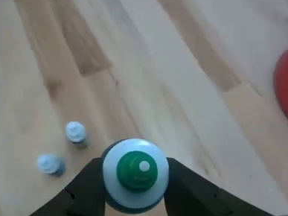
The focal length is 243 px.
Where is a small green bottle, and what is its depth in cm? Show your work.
Pixel: (133, 175)
Opposite edges: (134, 138), (137, 213)
Size in the image = sqrt((137 - 134)^2 + (213 - 138)^2) = 75 px
Real size: about 3.0 cm
Depth = focal length * real size / size in the image = 243 * 3.0 / 75 = 9.7 cm
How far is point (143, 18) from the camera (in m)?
0.310
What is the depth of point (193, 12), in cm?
30.8
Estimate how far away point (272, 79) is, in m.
0.270
